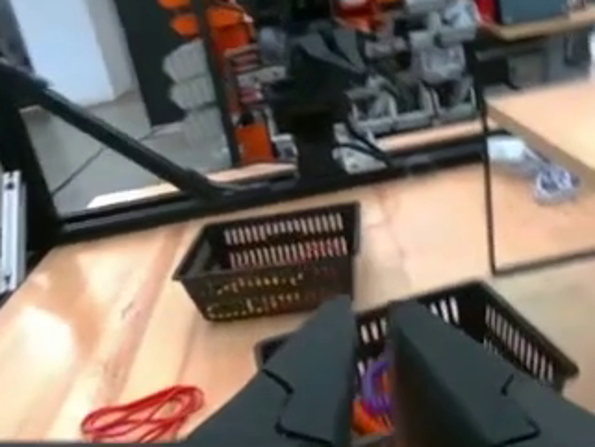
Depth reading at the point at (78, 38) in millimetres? The point at (78, 38) sits about 4235 millimeters away.
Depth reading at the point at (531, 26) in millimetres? The point at (531, 26) sits about 2105 millimeters away.
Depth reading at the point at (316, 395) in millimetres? The point at (316, 395) sits about 68 millimeters away.
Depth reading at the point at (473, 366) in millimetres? The point at (473, 366) sits about 75 millimeters away.
